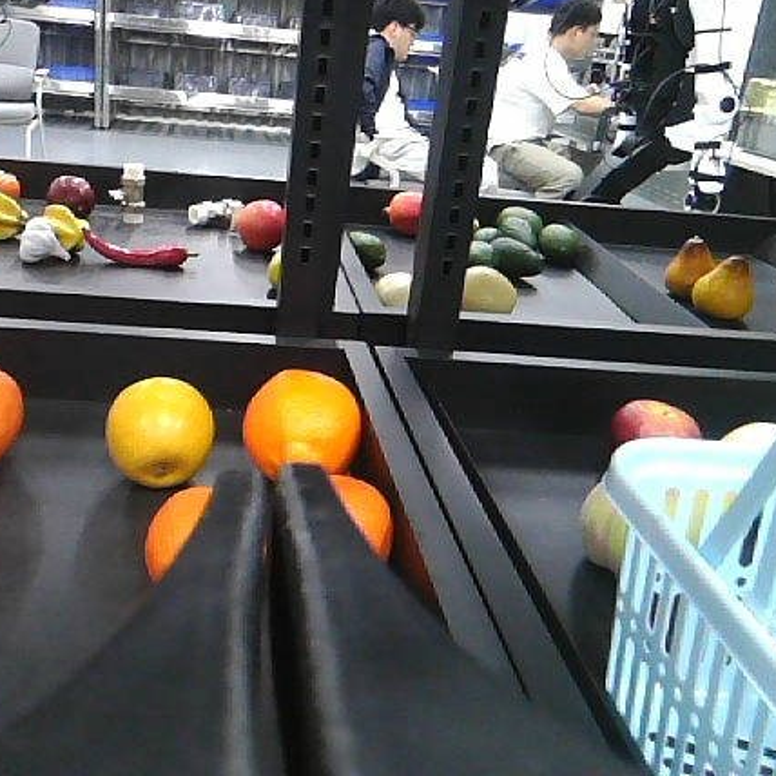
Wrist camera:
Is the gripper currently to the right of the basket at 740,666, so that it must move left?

no

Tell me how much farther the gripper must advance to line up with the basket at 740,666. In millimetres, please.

Close to 166 mm.

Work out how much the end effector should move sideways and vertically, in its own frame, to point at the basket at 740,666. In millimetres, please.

The gripper should go 181 mm to the right and 183 mm down.

